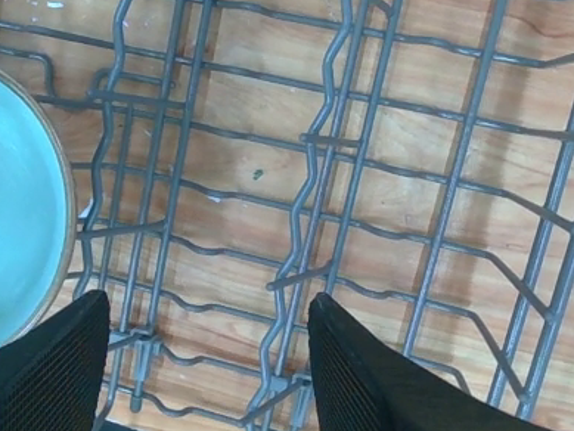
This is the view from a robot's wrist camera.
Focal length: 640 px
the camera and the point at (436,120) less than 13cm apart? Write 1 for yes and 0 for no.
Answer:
0
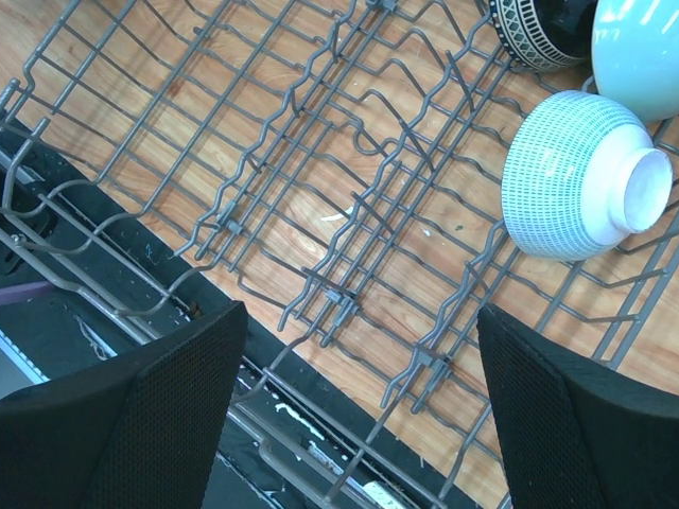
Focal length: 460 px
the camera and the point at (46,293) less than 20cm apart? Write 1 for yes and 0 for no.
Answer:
0
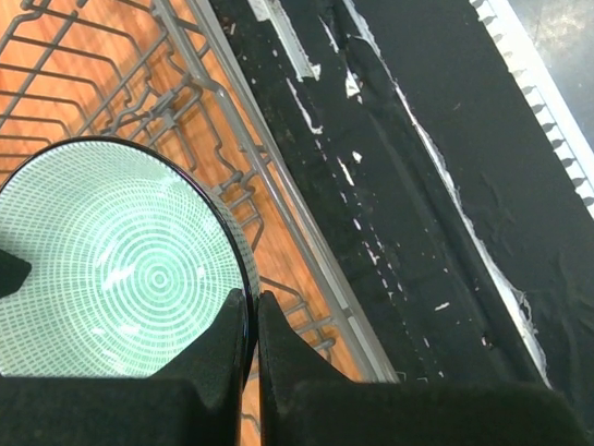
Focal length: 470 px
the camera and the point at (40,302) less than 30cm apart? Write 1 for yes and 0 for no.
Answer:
1
